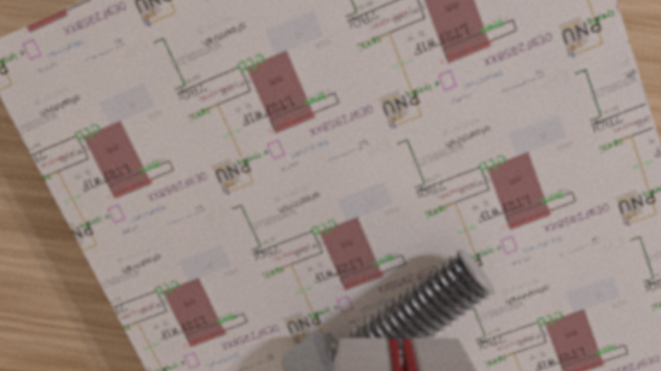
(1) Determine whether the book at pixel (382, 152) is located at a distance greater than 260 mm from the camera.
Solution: No
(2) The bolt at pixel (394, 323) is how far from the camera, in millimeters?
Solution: Roughly 199 mm from the viewpoint.
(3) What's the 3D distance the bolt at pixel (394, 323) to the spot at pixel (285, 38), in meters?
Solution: I'd say 0.084 m.
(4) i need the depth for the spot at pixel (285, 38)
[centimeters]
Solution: It's about 19.7 cm away.
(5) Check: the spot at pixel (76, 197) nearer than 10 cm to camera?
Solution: No
